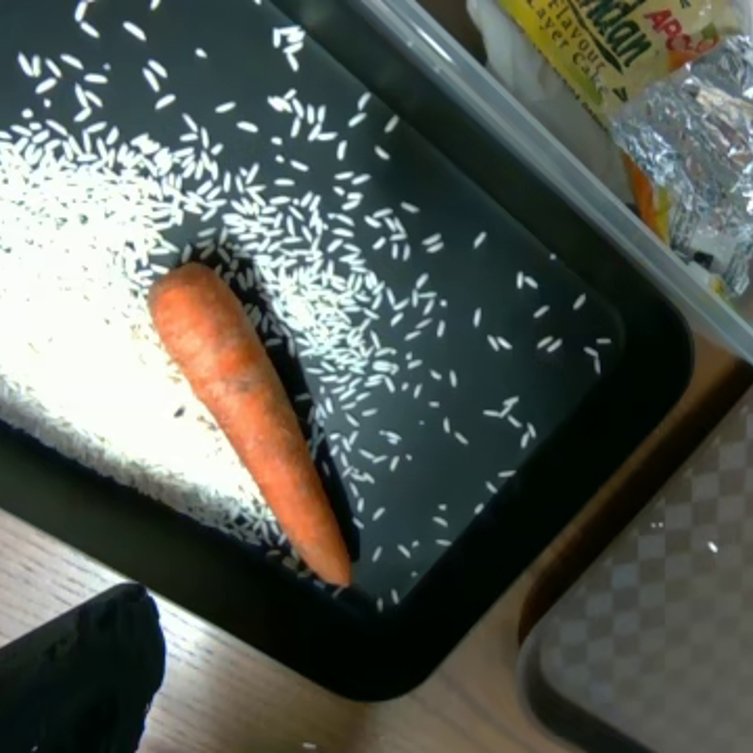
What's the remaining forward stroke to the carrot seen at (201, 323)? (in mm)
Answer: Roughly 133mm.
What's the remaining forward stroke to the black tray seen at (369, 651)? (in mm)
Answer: Roughly 129mm.
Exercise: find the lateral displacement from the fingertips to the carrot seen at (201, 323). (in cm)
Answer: 8.6cm to the left.
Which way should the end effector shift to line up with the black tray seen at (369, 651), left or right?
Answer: Left.
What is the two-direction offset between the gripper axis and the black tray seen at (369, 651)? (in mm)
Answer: 40mm to the left / 150mm down.
